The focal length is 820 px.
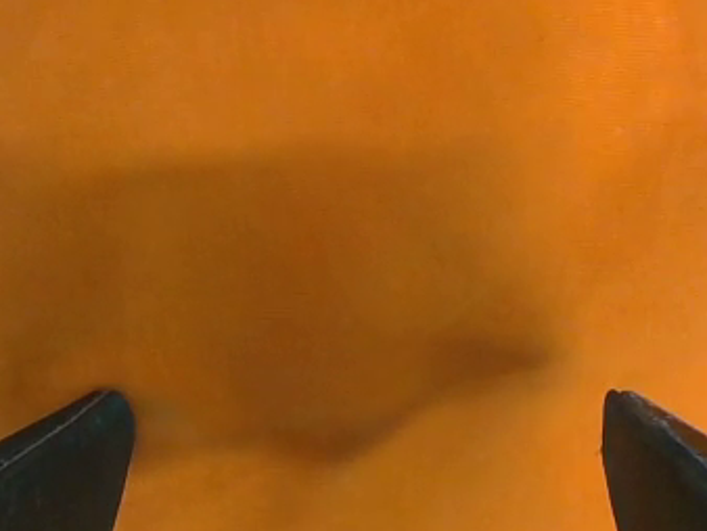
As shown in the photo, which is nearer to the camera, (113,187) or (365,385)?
(113,187)

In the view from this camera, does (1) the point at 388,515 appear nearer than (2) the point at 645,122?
No

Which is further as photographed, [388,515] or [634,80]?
[388,515]

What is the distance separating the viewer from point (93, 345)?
14.4 centimetres

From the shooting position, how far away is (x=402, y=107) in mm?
139

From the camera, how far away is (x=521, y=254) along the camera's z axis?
15.3 cm

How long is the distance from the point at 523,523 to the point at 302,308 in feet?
0.244

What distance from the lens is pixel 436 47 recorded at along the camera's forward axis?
5.36 inches

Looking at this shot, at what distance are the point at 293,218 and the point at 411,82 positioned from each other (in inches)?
1.21

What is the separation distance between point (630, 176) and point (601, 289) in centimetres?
2.3

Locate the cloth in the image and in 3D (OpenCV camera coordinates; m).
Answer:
(352, 185), at (0.000, -0.014, 0.142)

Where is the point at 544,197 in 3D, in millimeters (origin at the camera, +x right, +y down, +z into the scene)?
(36, -13, 150)

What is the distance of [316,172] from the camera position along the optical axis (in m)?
0.140

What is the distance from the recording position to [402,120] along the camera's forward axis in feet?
0.459

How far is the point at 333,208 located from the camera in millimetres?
143

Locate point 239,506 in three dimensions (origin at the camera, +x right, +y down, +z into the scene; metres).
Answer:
(-0.022, 0.047, 0.161)

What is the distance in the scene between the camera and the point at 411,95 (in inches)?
5.45

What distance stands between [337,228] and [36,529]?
0.067m
